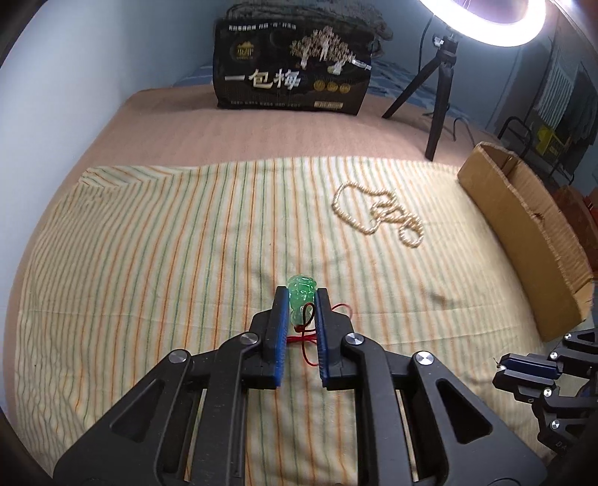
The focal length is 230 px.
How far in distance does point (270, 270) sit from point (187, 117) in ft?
0.919

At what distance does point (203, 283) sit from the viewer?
142 millimetres

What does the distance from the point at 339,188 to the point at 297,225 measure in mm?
59

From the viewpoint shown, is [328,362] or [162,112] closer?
[328,362]

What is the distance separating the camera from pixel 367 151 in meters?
0.265

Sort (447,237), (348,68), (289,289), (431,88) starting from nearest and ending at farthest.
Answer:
(289,289) → (447,237) → (348,68) → (431,88)

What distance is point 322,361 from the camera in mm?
73

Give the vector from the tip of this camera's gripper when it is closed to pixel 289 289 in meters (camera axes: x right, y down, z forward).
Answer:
(-0.006, -0.006, -0.008)

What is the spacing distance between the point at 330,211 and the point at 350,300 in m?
0.080

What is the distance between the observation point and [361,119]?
332 millimetres

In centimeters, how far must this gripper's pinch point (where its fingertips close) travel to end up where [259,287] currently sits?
3.1

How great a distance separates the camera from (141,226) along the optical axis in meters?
0.159

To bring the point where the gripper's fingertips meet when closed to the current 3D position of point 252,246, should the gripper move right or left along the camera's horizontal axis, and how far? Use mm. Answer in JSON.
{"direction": "left", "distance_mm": 34}

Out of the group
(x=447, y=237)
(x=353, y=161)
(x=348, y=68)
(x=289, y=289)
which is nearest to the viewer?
(x=289, y=289)

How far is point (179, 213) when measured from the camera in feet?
0.565

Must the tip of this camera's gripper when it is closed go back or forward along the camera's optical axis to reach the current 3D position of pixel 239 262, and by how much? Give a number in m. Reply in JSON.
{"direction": "forward", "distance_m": 0.024}

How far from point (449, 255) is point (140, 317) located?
9.96 inches

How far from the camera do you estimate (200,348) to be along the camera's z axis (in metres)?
0.117

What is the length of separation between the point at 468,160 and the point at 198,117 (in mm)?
377

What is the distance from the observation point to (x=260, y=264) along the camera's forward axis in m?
0.156

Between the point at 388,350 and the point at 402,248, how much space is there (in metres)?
0.086

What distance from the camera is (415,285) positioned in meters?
0.158

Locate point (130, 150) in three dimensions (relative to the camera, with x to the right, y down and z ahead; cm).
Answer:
(-22.0, -11.2, 22.5)

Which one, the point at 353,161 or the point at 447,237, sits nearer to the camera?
the point at 447,237

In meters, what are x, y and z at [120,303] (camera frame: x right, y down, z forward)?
(-0.127, 0.047, 0.121)

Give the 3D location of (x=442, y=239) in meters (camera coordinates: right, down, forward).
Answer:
(0.136, 0.003, 0.190)

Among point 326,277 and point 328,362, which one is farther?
point 326,277
